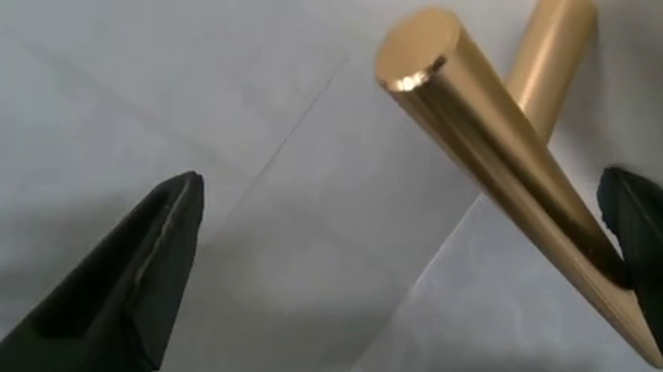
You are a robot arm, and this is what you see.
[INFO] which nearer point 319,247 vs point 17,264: point 17,264
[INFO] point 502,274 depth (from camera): 810 mm
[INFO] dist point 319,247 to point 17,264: 350 mm
